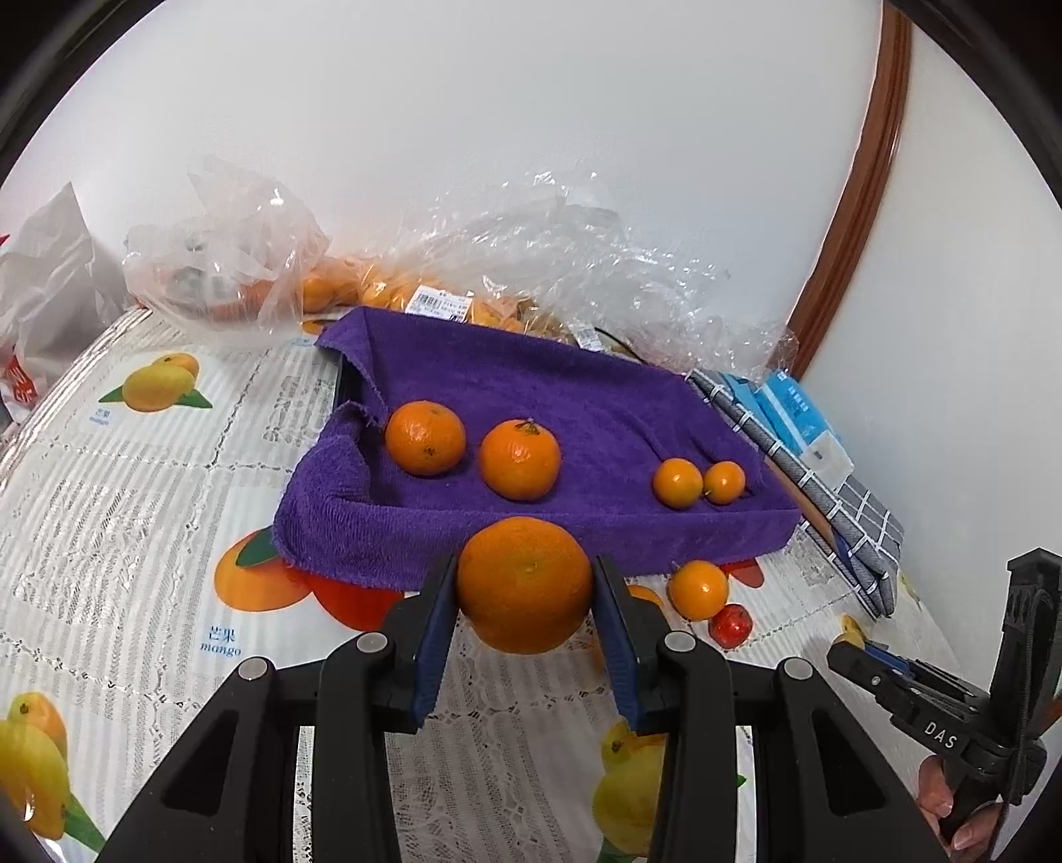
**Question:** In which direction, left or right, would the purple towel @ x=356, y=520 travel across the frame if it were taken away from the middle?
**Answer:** Left.

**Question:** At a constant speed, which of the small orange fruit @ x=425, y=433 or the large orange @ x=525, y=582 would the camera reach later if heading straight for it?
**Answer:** The small orange fruit.

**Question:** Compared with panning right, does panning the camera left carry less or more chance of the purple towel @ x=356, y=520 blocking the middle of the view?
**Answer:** More.

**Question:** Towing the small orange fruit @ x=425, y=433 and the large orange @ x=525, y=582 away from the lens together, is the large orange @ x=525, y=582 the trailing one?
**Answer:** Yes.

